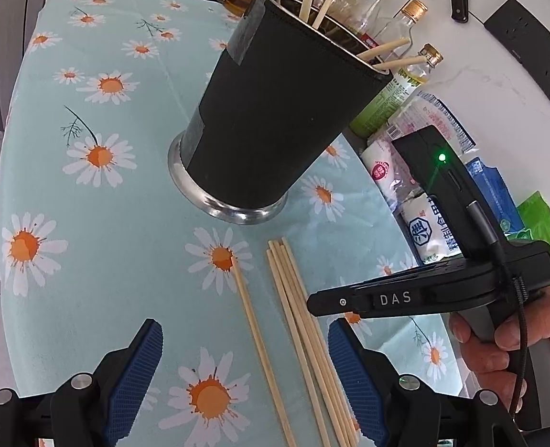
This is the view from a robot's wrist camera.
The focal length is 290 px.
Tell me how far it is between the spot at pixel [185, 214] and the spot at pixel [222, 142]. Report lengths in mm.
65 mm
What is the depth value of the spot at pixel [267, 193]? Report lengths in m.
0.237 m
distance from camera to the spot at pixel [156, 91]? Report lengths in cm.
28.1 cm
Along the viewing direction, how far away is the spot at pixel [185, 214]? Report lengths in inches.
8.8 in
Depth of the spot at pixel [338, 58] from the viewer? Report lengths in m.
0.138 m
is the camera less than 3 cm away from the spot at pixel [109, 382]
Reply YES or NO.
NO
